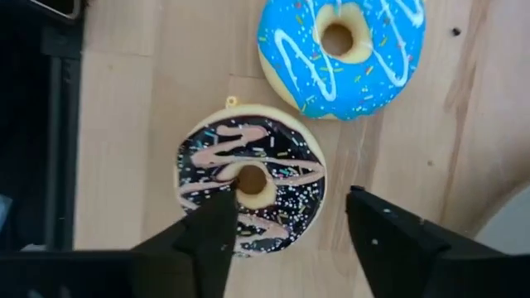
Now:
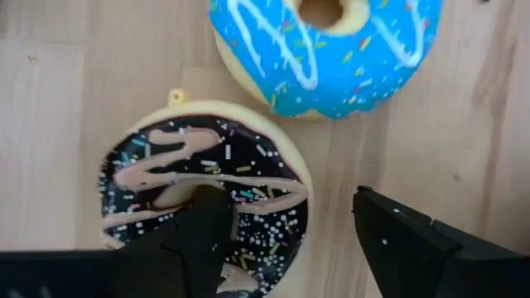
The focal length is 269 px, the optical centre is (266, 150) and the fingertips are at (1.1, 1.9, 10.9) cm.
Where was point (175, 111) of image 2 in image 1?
[234, 112]
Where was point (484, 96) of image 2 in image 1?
[451, 104]
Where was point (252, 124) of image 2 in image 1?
[288, 123]
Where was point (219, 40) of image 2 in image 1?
[265, 62]
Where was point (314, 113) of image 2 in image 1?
[331, 116]
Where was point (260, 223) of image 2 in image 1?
[293, 192]
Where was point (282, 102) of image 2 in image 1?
[310, 108]
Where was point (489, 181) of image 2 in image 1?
[452, 165]
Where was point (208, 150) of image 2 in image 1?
[258, 140]
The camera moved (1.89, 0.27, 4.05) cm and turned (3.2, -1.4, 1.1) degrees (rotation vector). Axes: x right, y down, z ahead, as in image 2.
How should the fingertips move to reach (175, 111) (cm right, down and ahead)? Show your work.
In image 1: (234, 112)
Lens distortion: small
Corrected for the turn = (234, 112) rotated by (-3.2, 1.4, -1.1) degrees = (240, 128)
Shift in x = 240 - 175 = 65 px
Pixels from centre = 240 - 266 = -26 px
Depth = (focal length * move right - pixels from centre * move ahead) / shift = (269 * 1.89 - (-26) * 4.05) / 65 = (508.41 - (-105.3)) / 65 = 613.71 / 65 = 9.4 cm
Right of the camera = (x - centre x) * depth / focal length = (175 - 266) * 9.4 / 269 = -3.2 cm
Down from the camera = (y - centre y) * depth / focal length = (111 - 150) * 9.4 / 269 = -1.4 cm
From the fingertips = (right, down, depth) - fingertips = (-3.2, -1.4, 9.4) - (1.1, 1.9, 10.9) = (-4.3, -3.3, -1.5) cm
Would the fingertips close on that exact spot? no
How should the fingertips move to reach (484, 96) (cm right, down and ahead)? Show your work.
In image 1: (451, 104)
Lens distortion: small
Corrected for the turn = (451, 104) rotated by (-3.2, 1.4, -1.1) degrees = (458, 115)
Shift in x = 458 - 484 = -26 px
Pixels from centre = 458 - 266 = 192 px
Depth = (focal length * move right - pixels from centre * move ahead) / shift = (269 * 1.89 - 192 * 4.05) / (-26) = (508.41 - 777.6) / (-26) = -269.19 / (-26) = 10.4 cm
Right of the camera = (x - centre x) * depth / focal length = (484 - 266) * 10.4 / 269 = 8.4 cm
Down from the camera = (y - centre y) * depth / focal length = (96 - 150) * 10.4 / 269 = -2.1 cm
From the fingertips = (right, down, depth) - fingertips = (8.4, -2.1, 10.4) - (1.1, 1.9, 10.9) = (7.3, -4.0, -0.5) cm
Would the fingertips close on that exact spot? no
